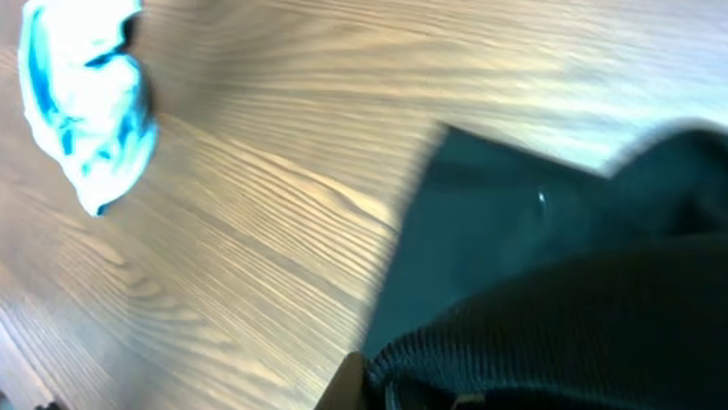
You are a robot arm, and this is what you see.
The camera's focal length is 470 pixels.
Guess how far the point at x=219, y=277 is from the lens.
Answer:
From the viewpoint of this photo, the point at x=219, y=277 is 42.0 centimetres away.
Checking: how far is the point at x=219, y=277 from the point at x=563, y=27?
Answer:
The distance separating the point at x=219, y=277 and the point at x=563, y=27 is roughly 33.6 centimetres.
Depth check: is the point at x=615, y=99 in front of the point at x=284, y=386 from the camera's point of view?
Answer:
yes
